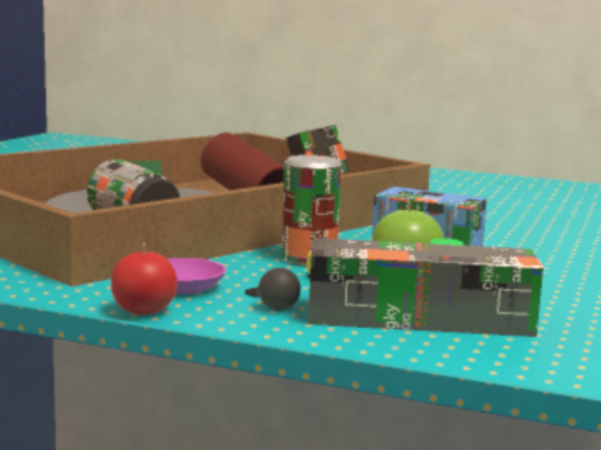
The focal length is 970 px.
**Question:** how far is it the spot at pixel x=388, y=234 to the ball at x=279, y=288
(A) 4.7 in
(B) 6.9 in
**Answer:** (B)

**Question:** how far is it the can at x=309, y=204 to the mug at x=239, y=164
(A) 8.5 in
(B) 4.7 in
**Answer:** (A)

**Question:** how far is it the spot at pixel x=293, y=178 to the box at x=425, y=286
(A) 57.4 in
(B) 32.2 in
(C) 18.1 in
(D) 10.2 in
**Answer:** (D)

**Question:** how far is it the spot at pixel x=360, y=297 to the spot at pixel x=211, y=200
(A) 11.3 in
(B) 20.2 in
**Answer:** (A)

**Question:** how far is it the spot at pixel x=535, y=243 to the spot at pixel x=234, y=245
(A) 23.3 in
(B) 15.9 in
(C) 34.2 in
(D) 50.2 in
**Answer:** (B)

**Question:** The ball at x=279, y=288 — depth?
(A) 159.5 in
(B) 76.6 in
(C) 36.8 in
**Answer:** (C)

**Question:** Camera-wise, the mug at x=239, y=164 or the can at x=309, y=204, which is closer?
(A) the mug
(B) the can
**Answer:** (B)

